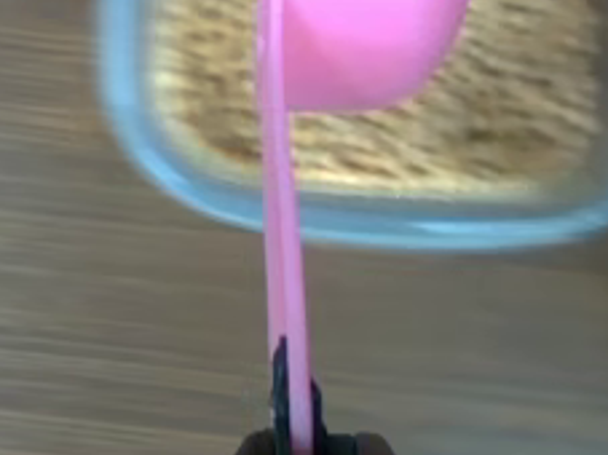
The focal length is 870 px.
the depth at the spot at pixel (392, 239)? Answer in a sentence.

It's roughly 0.236 m from the lens.

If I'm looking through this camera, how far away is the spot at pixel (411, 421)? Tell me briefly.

About 0.311 m from the camera.

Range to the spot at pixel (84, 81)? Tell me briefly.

Roughly 0.288 m from the viewpoint.

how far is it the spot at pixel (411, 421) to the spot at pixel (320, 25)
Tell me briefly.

About 0.228 m apart.

